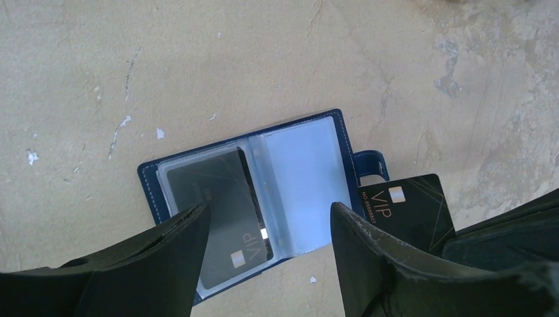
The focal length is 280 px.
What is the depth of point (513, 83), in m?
0.318
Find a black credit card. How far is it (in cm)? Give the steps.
Pixel: (212, 181)
Endpoints: (204, 160), (239, 273)
Size in the image = √((239 − 204)² + (273 − 160)²) = 118 px
Physical size ≈ 8.4 cm
Depth = focal length × physical size ÷ size in the image = 280 × 8.4 ÷ 118 = 19.9 cm
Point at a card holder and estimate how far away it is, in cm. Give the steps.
Pixel: (268, 176)
Endpoints: (245, 135), (298, 255)
Size in the image = √((298 − 245)² + (255 − 135)²) = 131 px
Physical size ≈ 9.9 cm
Depth = focal length × physical size ÷ size in the image = 280 × 9.9 ÷ 131 = 21.2 cm
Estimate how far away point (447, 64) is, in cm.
28.1
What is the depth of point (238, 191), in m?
0.199
